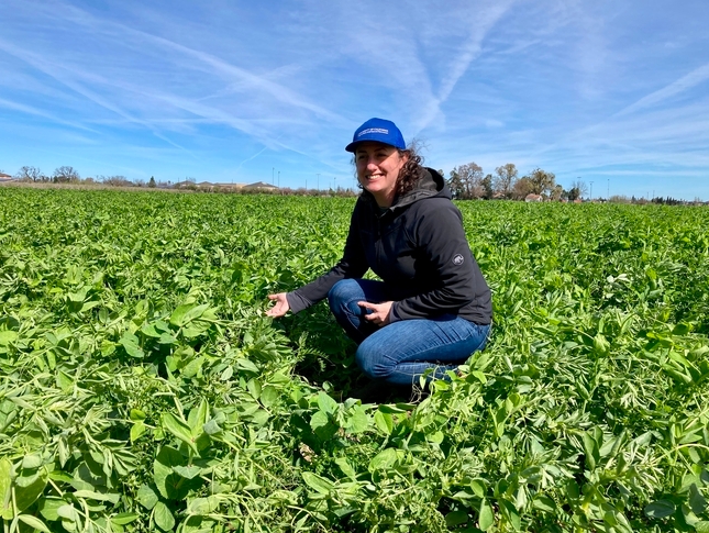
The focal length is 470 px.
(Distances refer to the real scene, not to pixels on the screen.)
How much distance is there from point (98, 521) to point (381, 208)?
6.60ft

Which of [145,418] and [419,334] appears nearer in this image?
[145,418]

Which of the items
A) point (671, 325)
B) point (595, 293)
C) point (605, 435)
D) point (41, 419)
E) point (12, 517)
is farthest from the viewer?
point (595, 293)

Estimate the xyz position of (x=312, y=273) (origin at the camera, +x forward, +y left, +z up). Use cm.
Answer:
(373, 33, -5)

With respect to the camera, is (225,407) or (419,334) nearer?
(225,407)

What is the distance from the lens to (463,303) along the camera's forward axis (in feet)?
8.07

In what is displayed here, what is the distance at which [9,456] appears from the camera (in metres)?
1.03

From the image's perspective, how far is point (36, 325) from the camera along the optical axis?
2088mm

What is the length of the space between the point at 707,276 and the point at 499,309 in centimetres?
189

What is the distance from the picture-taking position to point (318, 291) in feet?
9.64

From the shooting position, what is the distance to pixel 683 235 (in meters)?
6.07

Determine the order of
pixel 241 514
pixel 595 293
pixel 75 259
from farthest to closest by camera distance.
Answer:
pixel 595 293 → pixel 75 259 → pixel 241 514

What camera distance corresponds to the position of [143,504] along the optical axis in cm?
123

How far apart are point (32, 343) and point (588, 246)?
546 centimetres

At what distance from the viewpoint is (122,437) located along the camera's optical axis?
1.44 metres

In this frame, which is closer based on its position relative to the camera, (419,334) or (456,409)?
(456,409)

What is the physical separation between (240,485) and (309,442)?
14.6 inches

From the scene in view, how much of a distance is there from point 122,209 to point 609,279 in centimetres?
1148

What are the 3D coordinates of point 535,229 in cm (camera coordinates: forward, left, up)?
(748, -291, 60)

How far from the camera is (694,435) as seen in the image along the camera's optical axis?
136 cm

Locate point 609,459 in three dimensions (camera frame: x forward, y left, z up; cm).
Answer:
(127, -69, -53)

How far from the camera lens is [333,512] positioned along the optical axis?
1.35 meters

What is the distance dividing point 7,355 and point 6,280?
4.51 ft
